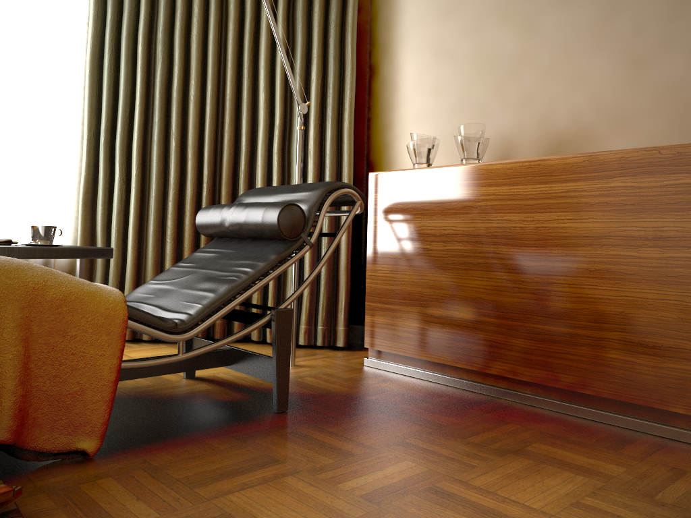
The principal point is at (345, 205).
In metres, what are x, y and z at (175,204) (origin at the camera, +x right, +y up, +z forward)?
(-0.92, 0.01, 3.22)

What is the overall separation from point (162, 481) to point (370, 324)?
1.45 m

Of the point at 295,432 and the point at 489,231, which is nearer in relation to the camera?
the point at 295,432

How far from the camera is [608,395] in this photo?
1937mm

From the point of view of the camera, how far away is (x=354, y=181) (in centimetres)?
344

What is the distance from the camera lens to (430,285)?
249cm

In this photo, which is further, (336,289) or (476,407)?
(336,289)

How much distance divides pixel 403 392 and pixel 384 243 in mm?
691

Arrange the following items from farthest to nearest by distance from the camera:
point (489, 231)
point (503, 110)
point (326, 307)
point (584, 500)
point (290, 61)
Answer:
1. point (290, 61)
2. point (326, 307)
3. point (503, 110)
4. point (489, 231)
5. point (584, 500)

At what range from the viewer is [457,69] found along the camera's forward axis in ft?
9.87

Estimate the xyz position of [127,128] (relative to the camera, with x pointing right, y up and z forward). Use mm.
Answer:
(-1195, 421, 3263)

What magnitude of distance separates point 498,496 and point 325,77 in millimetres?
2456

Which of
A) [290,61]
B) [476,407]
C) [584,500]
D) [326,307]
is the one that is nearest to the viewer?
[584,500]

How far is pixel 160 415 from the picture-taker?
1.90m

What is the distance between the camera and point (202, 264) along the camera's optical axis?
2231 millimetres

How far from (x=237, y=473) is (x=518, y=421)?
96cm

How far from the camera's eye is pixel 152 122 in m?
3.27

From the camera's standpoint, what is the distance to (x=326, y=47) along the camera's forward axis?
3354 mm

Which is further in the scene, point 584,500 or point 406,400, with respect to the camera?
point 406,400

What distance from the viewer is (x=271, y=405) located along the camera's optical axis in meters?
2.06

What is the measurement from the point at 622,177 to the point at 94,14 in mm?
2825

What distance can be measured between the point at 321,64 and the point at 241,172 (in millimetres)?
738

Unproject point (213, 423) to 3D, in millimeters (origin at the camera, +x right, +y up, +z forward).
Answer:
(-405, -671, 1829)
